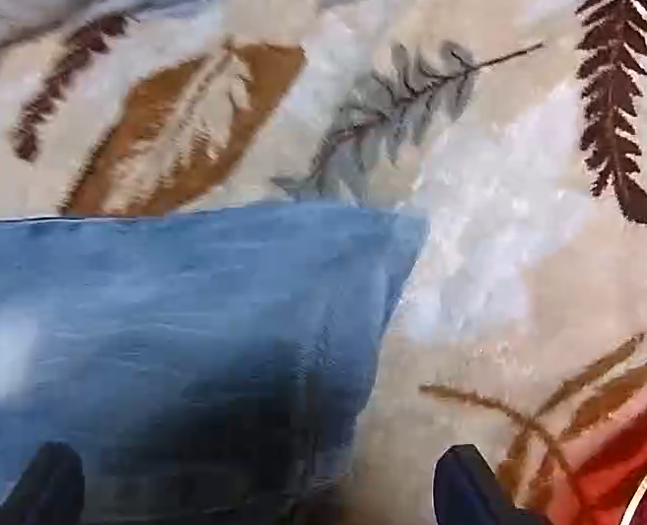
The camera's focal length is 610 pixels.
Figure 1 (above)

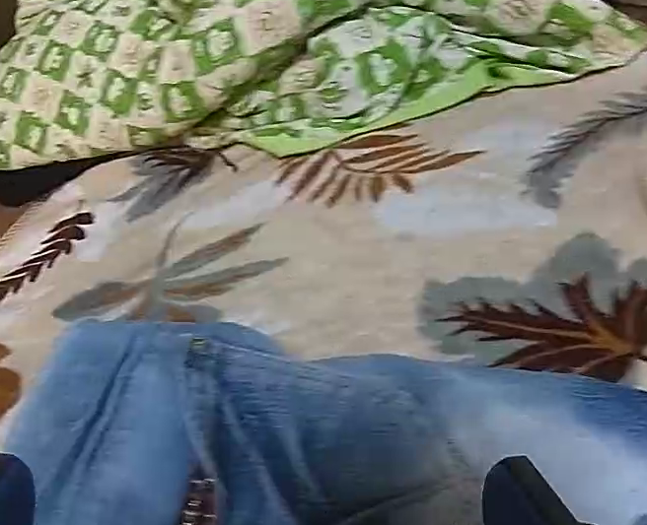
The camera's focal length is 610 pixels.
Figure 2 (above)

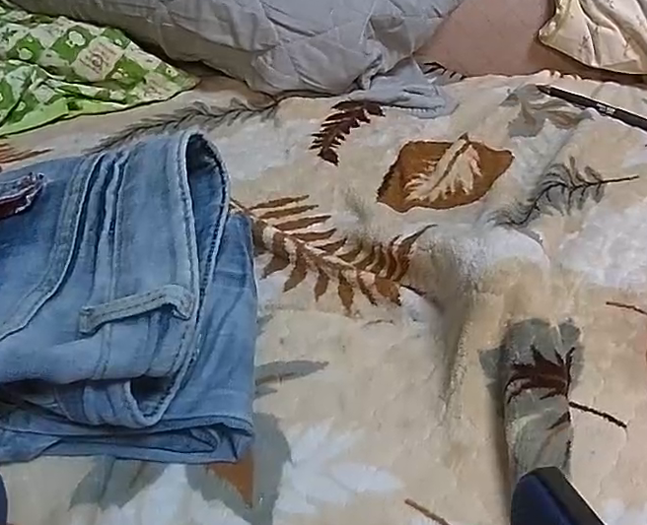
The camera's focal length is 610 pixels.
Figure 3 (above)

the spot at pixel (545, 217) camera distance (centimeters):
42
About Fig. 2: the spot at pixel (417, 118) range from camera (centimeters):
44
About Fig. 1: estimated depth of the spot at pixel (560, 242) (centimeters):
24
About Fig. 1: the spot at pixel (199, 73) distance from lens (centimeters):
33
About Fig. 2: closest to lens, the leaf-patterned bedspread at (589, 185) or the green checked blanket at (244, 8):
leaf-patterned bedspread
